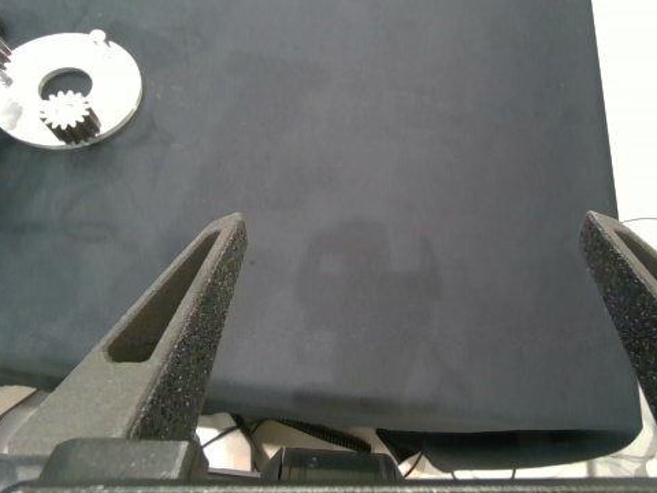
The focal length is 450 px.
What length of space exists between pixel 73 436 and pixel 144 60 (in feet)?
1.635

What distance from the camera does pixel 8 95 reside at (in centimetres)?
45.4

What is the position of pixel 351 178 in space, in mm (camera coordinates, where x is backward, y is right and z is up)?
(-445, 24, 68)

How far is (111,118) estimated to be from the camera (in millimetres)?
451

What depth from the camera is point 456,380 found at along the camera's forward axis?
37.7 centimetres

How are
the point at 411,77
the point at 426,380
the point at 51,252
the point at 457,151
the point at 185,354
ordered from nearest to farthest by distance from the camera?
the point at 185,354
the point at 426,380
the point at 51,252
the point at 457,151
the point at 411,77

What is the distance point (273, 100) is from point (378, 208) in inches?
6.42

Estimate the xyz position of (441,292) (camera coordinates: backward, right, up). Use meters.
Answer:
(-0.405, 0.105, -0.043)

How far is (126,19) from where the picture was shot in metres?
0.506

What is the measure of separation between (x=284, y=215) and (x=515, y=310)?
0.235m

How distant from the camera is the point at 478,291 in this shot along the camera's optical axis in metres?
0.406

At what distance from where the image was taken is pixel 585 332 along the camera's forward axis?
1.295ft

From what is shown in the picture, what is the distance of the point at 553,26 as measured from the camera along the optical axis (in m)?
0.535

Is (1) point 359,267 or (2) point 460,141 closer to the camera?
(1) point 359,267

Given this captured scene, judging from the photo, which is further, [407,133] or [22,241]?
[407,133]

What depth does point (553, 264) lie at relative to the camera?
418 millimetres

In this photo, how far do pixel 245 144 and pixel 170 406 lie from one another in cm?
39.8

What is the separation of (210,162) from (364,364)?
0.243 metres

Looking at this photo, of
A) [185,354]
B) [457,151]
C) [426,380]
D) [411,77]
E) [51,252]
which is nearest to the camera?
[185,354]

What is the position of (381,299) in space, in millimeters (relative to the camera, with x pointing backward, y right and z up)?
(-401, 49, -48)

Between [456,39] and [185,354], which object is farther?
[456,39]

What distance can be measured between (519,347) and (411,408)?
0.114 metres

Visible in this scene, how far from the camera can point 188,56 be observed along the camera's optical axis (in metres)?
0.491
